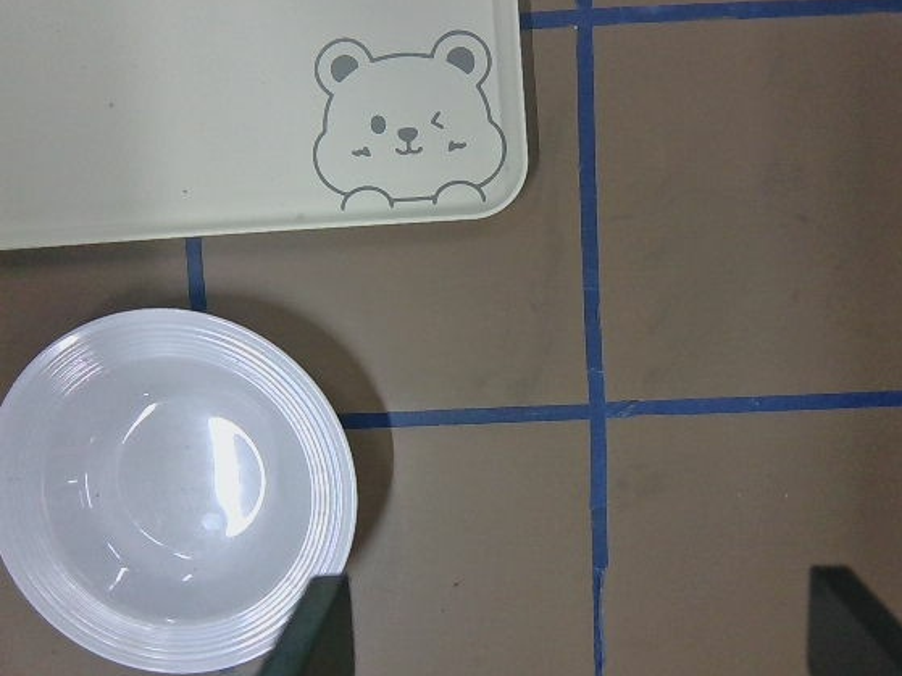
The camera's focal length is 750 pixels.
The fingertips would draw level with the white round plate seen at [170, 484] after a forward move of 30.6 centimeters.
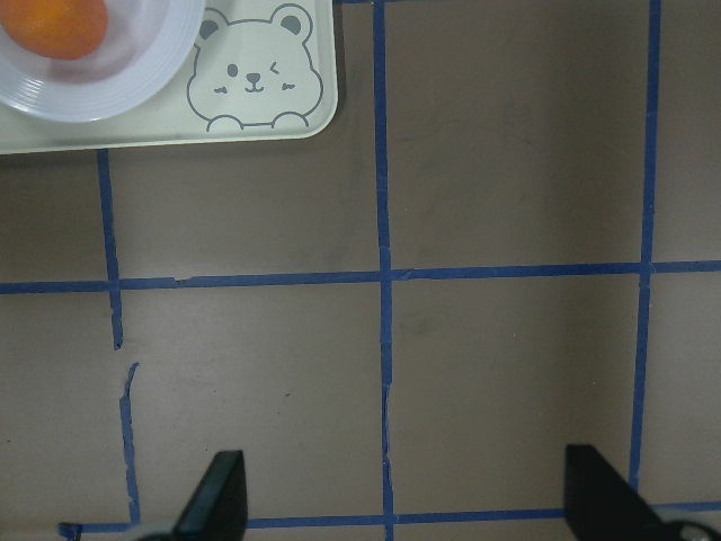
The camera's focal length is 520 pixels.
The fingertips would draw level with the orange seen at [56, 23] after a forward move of 25.9 centimeters.
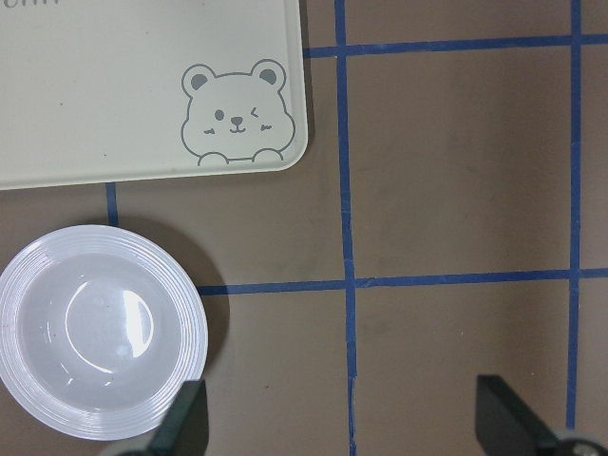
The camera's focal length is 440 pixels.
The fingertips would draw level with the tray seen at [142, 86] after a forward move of 30.6 centimeters.
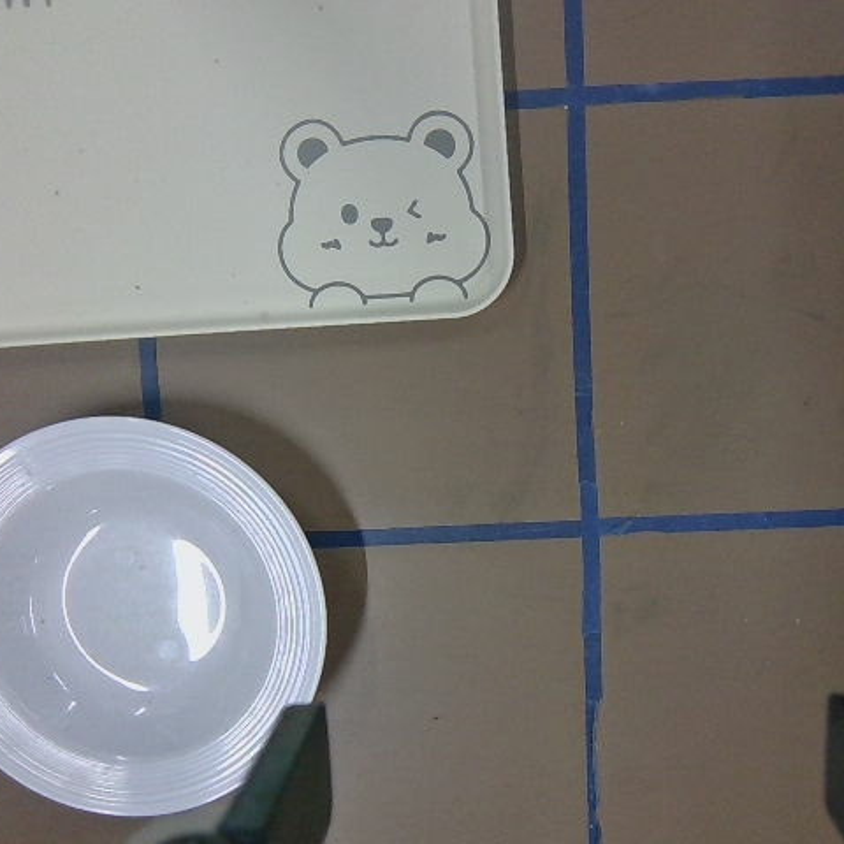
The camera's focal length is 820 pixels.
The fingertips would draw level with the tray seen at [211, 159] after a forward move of 30.5 centimeters.
